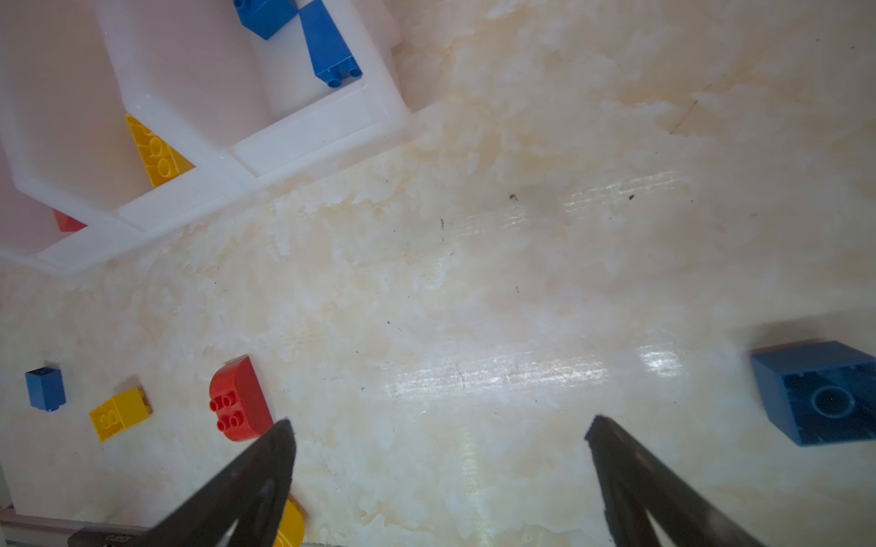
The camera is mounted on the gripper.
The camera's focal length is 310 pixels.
<question>Which sits closer to the frame's left border: the blue brick at <272, 19> or the yellow brick at <126, 409>?</question>
<answer>the yellow brick</answer>
<question>If objects were handed over in order from the top of the image to the bottom, which of the yellow brick at <126, 409> or the blue brick at <272, 19> would be handed over last?</question>
<answer>the yellow brick</answer>
<question>For someone standing behind the camera and looking the same way, is the blue brick at <272, 19> to their left or right?</question>
<answer>left</answer>
<question>If someone accidentally deleted half the image and the blue lego at <795, 380> vanished, which half went, right or left?</question>
<answer>right</answer>
<question>Moving the center of a region of interest from the blue lego at <795, 380> over to the yellow brick at <126, 409>, is the horizontal move to the left or right?</question>
<answer>left</answer>
<question>When painting this scene from back to front, would the blue brick at <272, 19> be painted after the blue lego at <795, 380>?</question>
<answer>no</answer>
